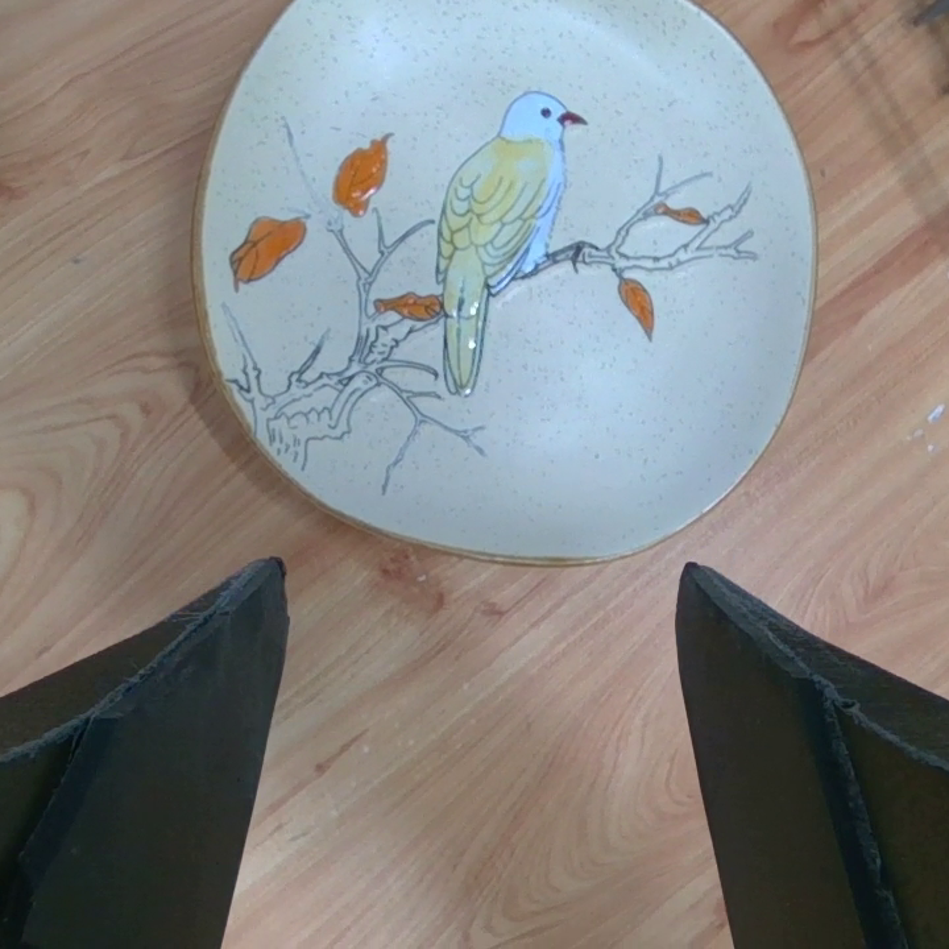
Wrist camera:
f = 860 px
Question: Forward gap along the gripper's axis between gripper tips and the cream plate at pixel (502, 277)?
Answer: About 6.0 inches.

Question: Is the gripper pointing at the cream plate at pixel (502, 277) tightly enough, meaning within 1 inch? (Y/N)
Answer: N.

